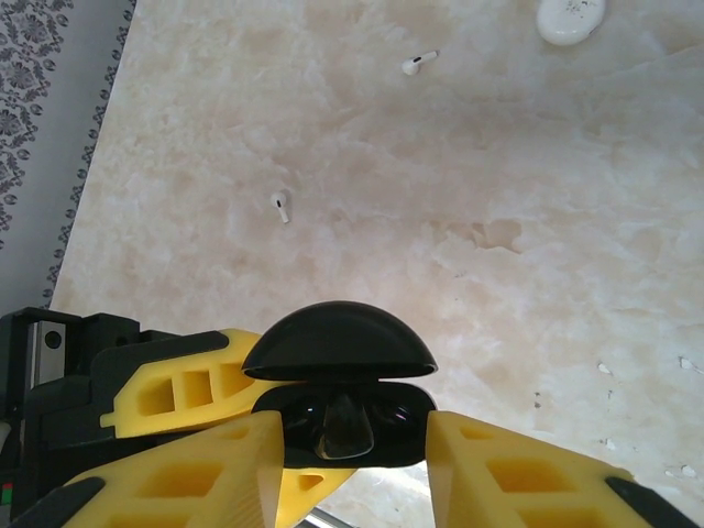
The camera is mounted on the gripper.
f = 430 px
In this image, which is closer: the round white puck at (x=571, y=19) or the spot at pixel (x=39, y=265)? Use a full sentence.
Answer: Depth-wise, of the round white puck at (x=571, y=19) and the spot at pixel (x=39, y=265), the nearer is the round white puck at (x=571, y=19).
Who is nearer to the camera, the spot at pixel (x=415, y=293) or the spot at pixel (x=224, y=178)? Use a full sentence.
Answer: Between the spot at pixel (x=415, y=293) and the spot at pixel (x=224, y=178), the one that comes first in depth is the spot at pixel (x=415, y=293).
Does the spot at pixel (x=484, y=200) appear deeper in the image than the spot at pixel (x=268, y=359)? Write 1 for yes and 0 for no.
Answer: 1
